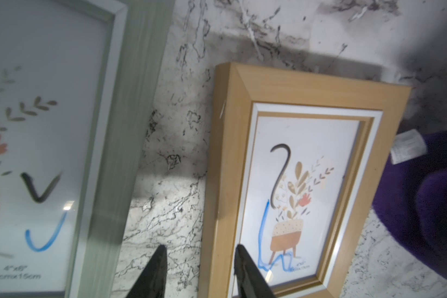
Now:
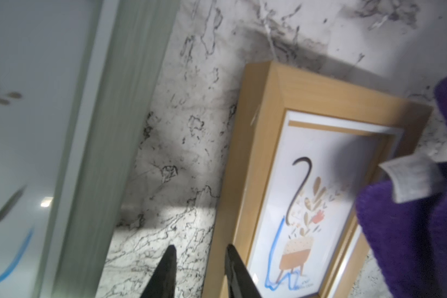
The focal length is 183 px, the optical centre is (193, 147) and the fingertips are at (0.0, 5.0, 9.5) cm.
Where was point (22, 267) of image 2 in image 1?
[61, 239]
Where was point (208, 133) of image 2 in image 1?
[205, 125]
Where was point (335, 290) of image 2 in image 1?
[331, 272]
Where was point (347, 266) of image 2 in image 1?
[340, 247]
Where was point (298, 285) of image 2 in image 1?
[293, 267]
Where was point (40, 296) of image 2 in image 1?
[74, 265]
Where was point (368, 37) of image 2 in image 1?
[349, 28]
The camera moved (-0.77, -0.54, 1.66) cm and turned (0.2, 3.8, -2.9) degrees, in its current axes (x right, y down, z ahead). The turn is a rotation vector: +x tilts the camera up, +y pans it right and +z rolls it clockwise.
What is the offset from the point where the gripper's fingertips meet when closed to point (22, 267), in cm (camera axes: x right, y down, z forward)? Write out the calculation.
Match in image 1: (61, 239)
Lens distortion: small
Without the rotation = (61, 239) rotated by (-0.2, -3.8, 2.9) degrees = (36, 237)
Parallax in y = 237 − 267 = -30 px
Pixels from centre = 237 − 147 = 90 px
Depth = (focal length × move down − pixels from centre × move ahead) ÷ parallax = (183 × (-0.54) − 90 × 1.66) ÷ (-30) = (-98.82 − 149.4) ÷ (-30) = -248.22 ÷ (-30) = 8.3 cm
Right of the camera ≈ -7.8 cm
Down from the camera ≈ 5.0 cm
From the fingertips = (right, down, depth) − fingertips = (-7.8, 5.0, 8.3) − (0.0, 5.0, 9.5) = (-7.8, 0.0, -1.2) cm
Between the fingers? no
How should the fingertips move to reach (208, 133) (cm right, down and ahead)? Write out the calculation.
Match in image 1: (205, 125)
Lens distortion: small
Without the rotation = (205, 125) rotated by (-0.2, -3.8, 2.9) degrees = (194, 126)
Parallax in x = 194 − 208 = -14 px
Pixels from centre = 194 − 193 = 1 px
Depth = (focal length × move right − pixels from centre × move ahead) ÷ parallax = (183 × (-0.77) − 1 × 1.66) ÷ (-14) = (-140.91 − 1.66) ÷ (-14) = -142.57 ÷ (-14) = 10.2 cm
Right of the camera = (x − centre x) × depth ÷ focal length = (208 − 193) × 10.2 ÷ 183 = 0.8 cm
Down from the camera = (y − centre y) × depth ÷ focal length = (133 − 147) × 10.2 ÷ 183 = -0.8 cm
From the fingertips = (right, down, depth) − fingertips = (0.8, -0.8, 10.2) − (0.0, 5.0, 9.5) = (0.8, -5.8, 0.7) cm
Between the fingers? no
